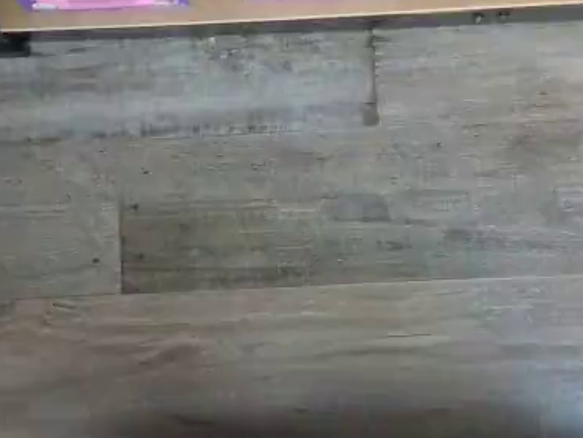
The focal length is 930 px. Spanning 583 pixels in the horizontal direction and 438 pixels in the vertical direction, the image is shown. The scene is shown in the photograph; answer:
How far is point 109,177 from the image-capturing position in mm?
854

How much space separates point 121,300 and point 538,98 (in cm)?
41.6

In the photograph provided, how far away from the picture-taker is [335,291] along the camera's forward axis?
33.04 inches

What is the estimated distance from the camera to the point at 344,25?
2.830 ft

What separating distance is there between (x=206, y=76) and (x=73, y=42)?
131mm

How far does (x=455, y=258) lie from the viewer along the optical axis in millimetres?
840

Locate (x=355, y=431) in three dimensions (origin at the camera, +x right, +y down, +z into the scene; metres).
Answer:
(0.056, 0.186, 0.828)

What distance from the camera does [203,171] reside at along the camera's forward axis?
2.797 ft

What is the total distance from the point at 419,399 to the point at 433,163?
209 mm

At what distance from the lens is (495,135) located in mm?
851

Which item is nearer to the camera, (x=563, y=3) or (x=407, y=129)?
(x=563, y=3)

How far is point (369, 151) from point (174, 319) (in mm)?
233

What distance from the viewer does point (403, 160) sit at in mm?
850

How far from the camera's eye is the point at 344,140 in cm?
85.2

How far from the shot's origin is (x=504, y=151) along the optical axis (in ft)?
2.79

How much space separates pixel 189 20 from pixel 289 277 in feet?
0.79

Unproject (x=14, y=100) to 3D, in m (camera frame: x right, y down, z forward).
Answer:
(-0.259, -0.111, 0.863)

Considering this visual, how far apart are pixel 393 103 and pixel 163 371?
0.32 meters

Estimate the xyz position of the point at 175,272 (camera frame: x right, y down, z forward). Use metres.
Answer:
(-0.105, 0.049, 0.845)
